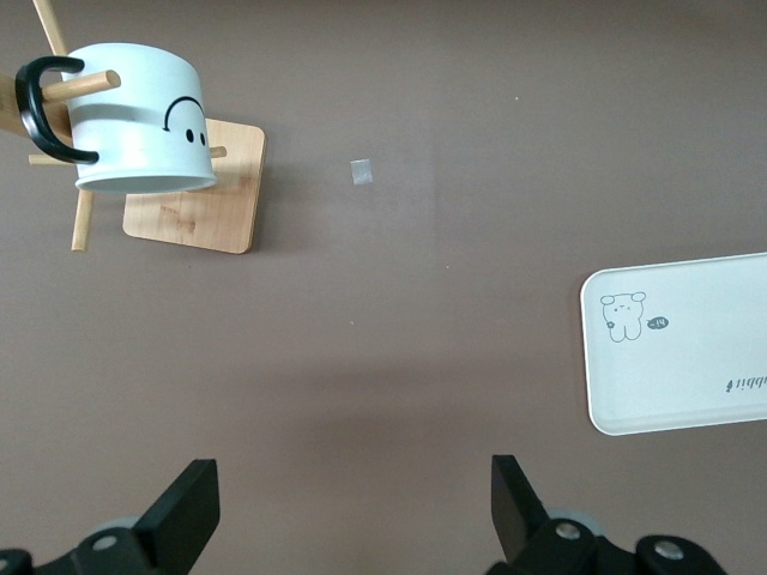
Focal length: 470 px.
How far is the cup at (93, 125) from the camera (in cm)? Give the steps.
Real size ≈ 11.1 cm
Edge pixels: (32, 136), (203, 107)
Apparent size = √((203 − 32)² + (136 − 107)²) = 173 px
Depth = focal length × real size ÷ apparent size = 470 × 11.1 ÷ 173 = 30.2 cm
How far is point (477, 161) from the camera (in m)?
0.588
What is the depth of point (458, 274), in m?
0.597
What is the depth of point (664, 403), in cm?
60.8
